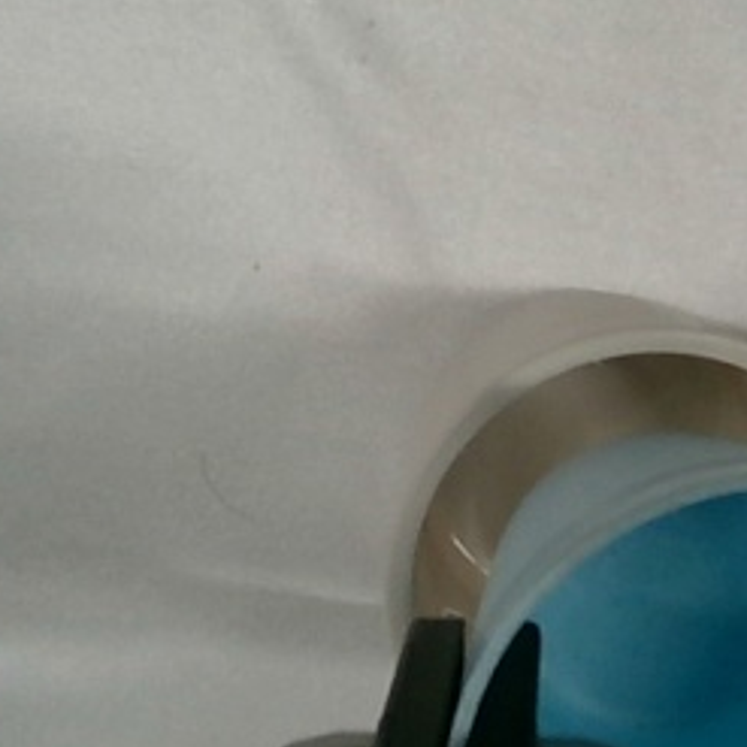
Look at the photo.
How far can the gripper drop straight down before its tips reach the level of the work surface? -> 12.6 cm
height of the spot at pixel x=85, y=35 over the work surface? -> 0.0 cm
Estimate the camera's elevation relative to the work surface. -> 28.3 cm
